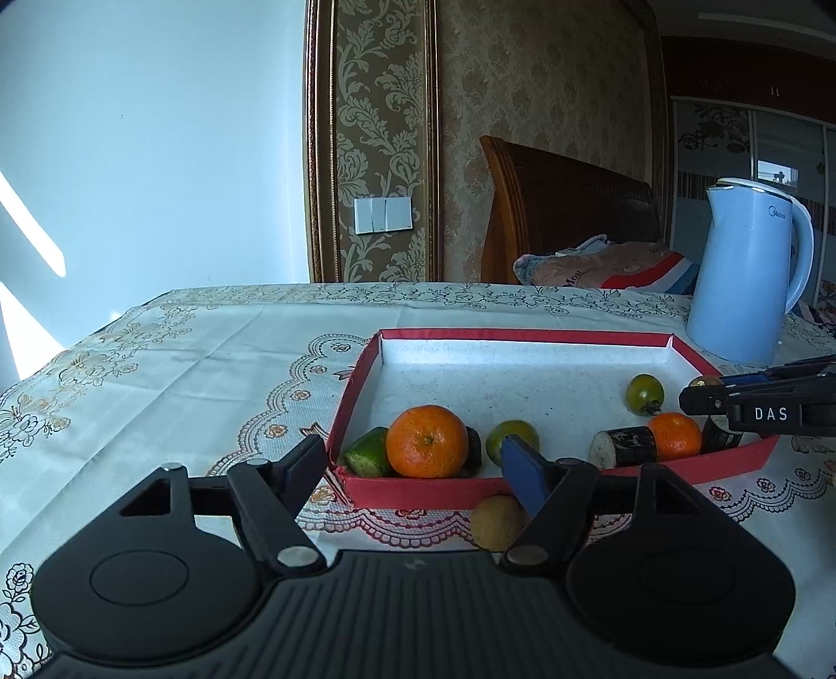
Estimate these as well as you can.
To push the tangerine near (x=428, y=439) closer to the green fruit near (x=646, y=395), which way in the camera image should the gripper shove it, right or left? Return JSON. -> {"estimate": "right"}
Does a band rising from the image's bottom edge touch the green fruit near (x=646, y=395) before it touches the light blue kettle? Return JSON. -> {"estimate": "yes"}
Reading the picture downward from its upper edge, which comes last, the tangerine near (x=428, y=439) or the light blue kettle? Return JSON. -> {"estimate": "the tangerine"}
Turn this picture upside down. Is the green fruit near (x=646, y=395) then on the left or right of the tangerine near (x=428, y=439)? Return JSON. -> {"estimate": "left"}
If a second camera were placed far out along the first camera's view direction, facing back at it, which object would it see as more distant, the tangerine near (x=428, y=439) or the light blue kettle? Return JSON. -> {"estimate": "the tangerine"}
